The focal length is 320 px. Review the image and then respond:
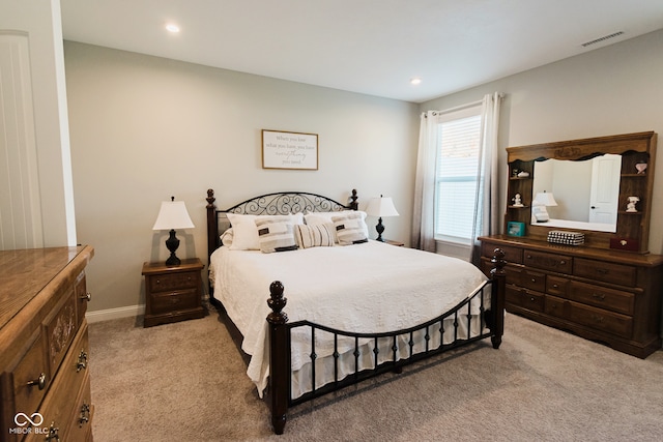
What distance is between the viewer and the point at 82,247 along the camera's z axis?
54.7 inches

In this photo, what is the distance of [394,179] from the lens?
4.95 metres

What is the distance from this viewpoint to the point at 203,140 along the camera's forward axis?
3.59 meters

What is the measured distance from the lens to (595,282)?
111 inches

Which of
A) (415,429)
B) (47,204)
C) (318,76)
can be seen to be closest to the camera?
(47,204)

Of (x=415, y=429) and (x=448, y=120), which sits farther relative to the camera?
(x=448, y=120)

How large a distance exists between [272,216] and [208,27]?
1791mm

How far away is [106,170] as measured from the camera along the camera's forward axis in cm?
320

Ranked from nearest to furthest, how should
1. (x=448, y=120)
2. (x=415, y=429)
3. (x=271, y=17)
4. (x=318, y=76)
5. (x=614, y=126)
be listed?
(x=415, y=429)
(x=271, y=17)
(x=614, y=126)
(x=318, y=76)
(x=448, y=120)

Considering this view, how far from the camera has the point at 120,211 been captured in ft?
10.8

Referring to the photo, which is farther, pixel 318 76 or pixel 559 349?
pixel 318 76

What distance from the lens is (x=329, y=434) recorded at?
176 centimetres

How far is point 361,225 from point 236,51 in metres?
2.24

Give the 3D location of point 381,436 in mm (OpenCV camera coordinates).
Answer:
(272, 1167, 1748)

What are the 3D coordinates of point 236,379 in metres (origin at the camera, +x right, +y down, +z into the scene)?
(-0.67, 1.12, 2.27)

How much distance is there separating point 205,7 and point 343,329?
2.54 meters

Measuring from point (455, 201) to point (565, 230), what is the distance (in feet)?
4.74

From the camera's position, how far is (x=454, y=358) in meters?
2.54

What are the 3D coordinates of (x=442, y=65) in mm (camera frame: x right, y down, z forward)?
(1215, -1696, 3523)

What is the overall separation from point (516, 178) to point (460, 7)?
2082 mm

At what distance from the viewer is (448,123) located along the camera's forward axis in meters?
4.62

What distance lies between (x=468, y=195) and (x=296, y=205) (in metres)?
2.34

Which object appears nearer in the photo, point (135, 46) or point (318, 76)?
point (135, 46)
